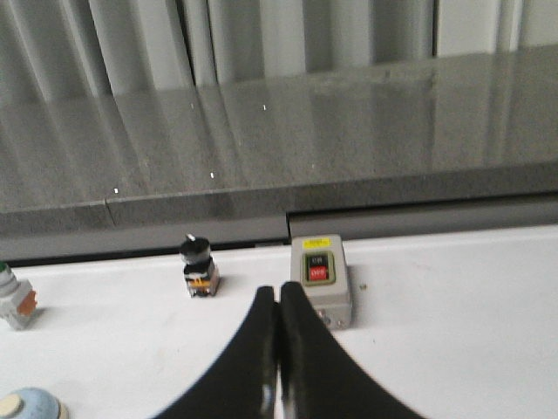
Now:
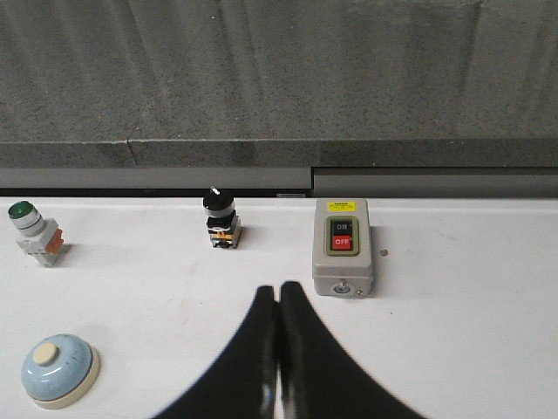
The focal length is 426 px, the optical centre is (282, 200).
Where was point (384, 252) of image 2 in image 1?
[363, 287]
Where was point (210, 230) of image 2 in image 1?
[187, 277]
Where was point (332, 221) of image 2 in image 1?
[308, 256]
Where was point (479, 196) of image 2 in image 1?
[451, 233]
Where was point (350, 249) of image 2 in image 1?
[327, 278]
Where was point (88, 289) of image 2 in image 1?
[59, 349]
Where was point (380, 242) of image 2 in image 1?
[358, 278]
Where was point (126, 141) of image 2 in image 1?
[105, 202]
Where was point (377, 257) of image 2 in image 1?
[356, 290]
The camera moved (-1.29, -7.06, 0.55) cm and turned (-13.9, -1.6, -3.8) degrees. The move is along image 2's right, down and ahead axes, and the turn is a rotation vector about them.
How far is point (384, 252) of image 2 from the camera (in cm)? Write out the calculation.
In image 1: (363, 287)
Lens distortion: small
With the camera's turn undone = (363, 287) rotated by (13.9, 1.6, 3.8) degrees = (371, 188)
Shift in y = 188 − 252 = -64 px
Pixels from centre = 188 − 200 = -12 px
Depth = (focal length × move down − pixels from centre × move ahead) ÷ shift = (426 × (-7.06) − (-12) × 0.55) ÷ (-64) = (-3007.56 − (-6.6)) ÷ (-64) = -3000.96 ÷ (-64) = 46.9 cm
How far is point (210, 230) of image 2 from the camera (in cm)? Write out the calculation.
In image 1: (187, 277)
Lens distortion: small
With the camera's turn undone = (187, 277) rotated by (13.9, 1.6, 3.8) degrees = (199, 167)
Shift in y = 167 − 230 = -63 px
Pixels from centre = 167 − 200 = -33 px
Depth = (focal length × move down − pixels from centre × move ahead) ÷ shift = (426 × (-7.06) − (-33) × 0.55) ÷ (-63) = (-3007.56 − (-18.15)) ÷ (-63) = -2989.41 ÷ (-63) = 47.5 cm
